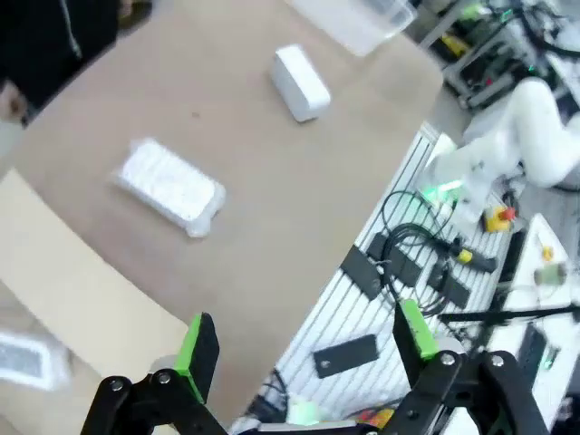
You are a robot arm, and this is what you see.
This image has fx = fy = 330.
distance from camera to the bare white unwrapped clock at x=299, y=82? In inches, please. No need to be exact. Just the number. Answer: 21
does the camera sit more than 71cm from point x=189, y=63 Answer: no
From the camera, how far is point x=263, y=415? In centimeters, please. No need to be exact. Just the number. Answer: 57
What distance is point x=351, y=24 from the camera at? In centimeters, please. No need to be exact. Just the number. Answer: 60
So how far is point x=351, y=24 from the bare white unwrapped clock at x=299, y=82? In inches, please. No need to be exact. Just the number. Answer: 8
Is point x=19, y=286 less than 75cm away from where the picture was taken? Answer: yes
